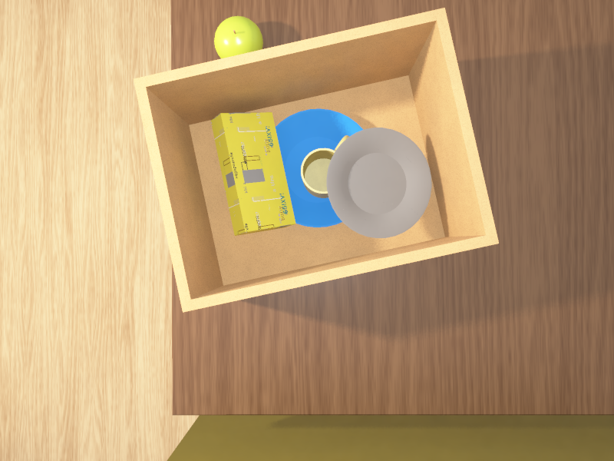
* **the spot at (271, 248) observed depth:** 87.8 centimetres.
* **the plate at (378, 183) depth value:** 79.7 centimetres.
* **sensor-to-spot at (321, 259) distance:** 87.5 centimetres.
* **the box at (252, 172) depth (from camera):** 79.7 centimetres.
